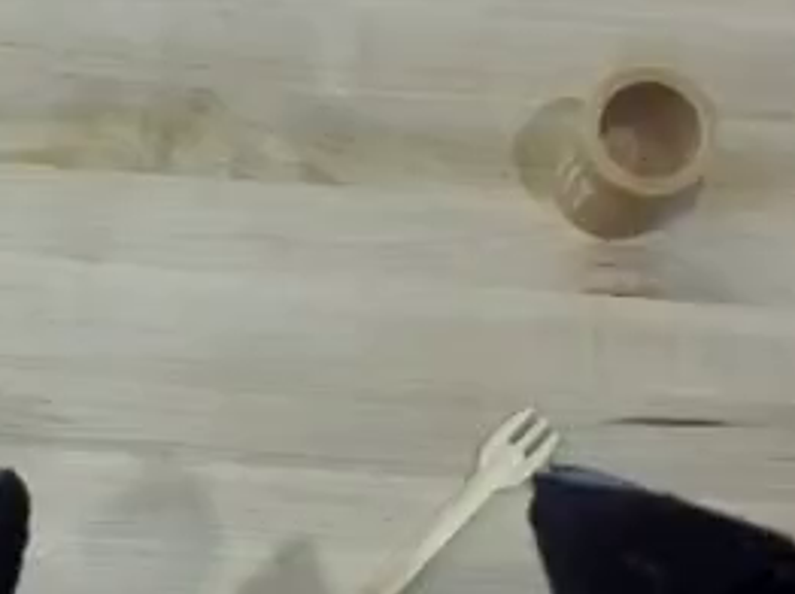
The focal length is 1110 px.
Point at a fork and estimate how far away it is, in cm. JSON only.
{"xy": [468, 507], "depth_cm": 50.2}
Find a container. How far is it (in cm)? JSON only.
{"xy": [620, 150], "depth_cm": 50.5}
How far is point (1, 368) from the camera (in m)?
0.52
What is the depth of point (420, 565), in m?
0.50
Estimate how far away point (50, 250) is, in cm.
52.9
